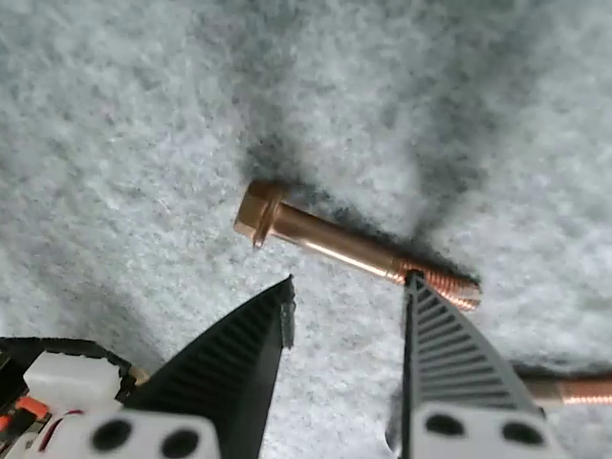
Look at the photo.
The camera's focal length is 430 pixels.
Operator: In this picture, how far from the camera is pixel (131, 291)? No need to be exact. Spell it out.
Robot: seven inches
Operator: Tell me the distance from the viewpoint to pixel (76, 123). No need to be exact. Spell it out.
Robot: five inches
Operator: Can you tell how far pixel (190, 197) is from the camera? No need to be exact. Spell it out.
Robot: five inches
Operator: Compute the depth of pixel (116, 13) in camera coordinates. No need to be exact. Spell it out.
Robot: four inches
Operator: How far is pixel (386, 83) from me, looking through this camera? No need to be exact. Spell it out.
Robot: four inches
Operator: What is the depth value of pixel (557, 20)? No need to be exact. Spell it out.
Robot: three inches
Operator: does pixel (259, 30) exceed 9.1 inches in distance from the camera
Yes or no?
Robot: no
